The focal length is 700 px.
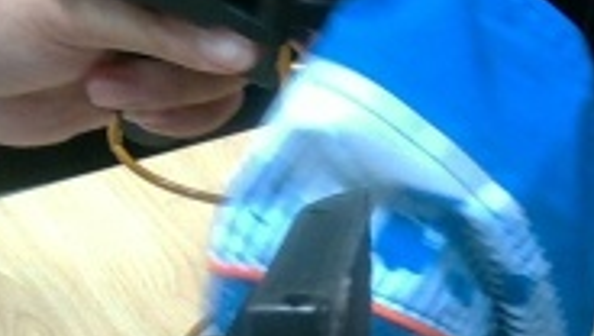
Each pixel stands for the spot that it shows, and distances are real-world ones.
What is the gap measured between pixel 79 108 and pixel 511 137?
0.151 m

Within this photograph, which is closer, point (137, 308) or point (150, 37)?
point (150, 37)

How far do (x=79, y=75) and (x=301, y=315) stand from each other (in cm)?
16.5

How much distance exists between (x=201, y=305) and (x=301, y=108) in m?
0.402

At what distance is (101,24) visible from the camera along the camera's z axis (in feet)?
0.621

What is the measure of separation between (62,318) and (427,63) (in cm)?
43.2

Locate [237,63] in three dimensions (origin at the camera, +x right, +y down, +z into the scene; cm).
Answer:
(-1.3, -2.5, 17.7)

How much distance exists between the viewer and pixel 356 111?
0.441ft

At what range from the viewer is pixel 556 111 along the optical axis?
14.8 cm

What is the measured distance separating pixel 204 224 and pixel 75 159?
984 millimetres

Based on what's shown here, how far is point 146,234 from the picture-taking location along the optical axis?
597 millimetres

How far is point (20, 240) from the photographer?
0.593 m

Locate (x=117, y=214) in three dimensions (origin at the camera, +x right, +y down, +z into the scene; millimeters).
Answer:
(-145, 40, 622)

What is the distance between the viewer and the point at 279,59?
17.4 cm

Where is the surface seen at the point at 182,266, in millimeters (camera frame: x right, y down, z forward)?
(-85, 76, 559)

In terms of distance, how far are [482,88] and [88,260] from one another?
1.566 feet

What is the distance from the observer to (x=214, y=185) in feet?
2.169

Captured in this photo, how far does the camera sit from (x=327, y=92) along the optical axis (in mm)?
137

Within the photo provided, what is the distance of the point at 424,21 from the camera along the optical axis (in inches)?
5.88
